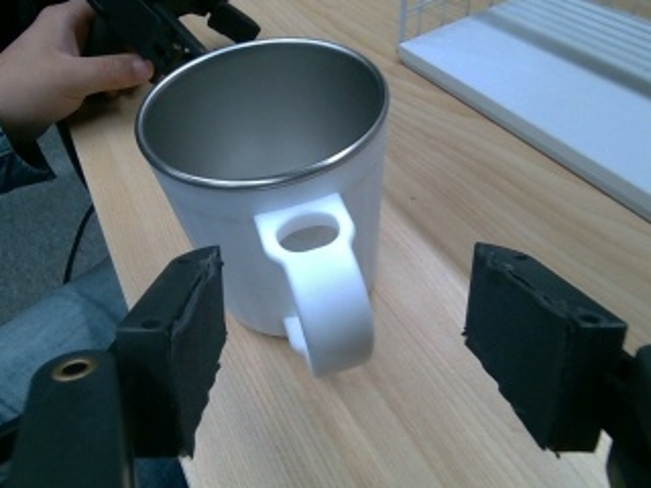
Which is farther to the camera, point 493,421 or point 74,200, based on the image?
point 74,200

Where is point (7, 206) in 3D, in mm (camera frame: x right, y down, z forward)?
(-896, -106, 1202)

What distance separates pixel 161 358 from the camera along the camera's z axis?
2.56 inches

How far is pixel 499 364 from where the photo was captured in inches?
3.48

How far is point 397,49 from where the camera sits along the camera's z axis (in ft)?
1.182

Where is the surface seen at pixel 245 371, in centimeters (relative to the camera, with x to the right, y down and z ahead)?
(-3.6, 5.6, 19.5)

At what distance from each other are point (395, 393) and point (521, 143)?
181 mm

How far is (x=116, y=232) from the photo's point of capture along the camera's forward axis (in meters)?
0.255

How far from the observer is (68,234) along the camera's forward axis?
1116mm

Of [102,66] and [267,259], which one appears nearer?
[267,259]

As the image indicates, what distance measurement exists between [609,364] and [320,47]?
14.4 cm

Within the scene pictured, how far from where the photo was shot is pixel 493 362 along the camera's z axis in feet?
0.297

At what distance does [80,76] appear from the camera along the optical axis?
0.943 ft

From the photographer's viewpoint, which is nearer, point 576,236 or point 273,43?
point 273,43

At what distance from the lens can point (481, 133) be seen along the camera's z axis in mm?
286

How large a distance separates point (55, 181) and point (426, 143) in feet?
4.245

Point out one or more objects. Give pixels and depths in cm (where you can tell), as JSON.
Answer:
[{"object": "mug", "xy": [271, 173]}, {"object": "handle", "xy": [320, 279], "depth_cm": 12.2}]

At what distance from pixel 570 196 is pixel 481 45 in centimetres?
14.3
